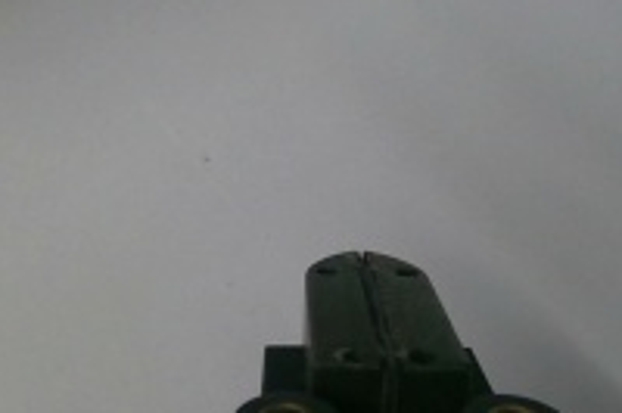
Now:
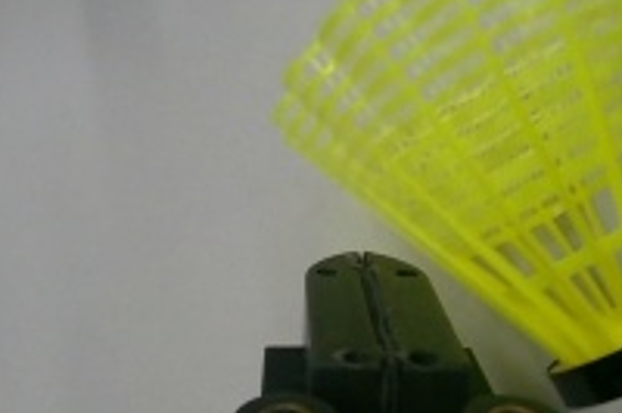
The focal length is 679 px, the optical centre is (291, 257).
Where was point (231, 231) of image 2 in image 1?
out of view
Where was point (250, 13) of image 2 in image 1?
out of view
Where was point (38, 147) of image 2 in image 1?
out of view
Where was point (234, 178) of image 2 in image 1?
out of view
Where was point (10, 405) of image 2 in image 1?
out of view
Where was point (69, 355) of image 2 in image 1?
out of view
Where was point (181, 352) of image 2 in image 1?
out of view
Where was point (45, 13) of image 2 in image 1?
out of view
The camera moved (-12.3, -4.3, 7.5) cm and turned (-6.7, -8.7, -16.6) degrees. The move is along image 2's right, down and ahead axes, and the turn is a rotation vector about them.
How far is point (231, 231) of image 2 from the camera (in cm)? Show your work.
Match in image 1: out of view, so can't triangulate
Estimated depth ≈ 14.6 cm
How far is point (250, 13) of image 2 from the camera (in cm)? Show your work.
Match in image 1: out of view, so can't triangulate
Estimated depth ≈ 16.9 cm
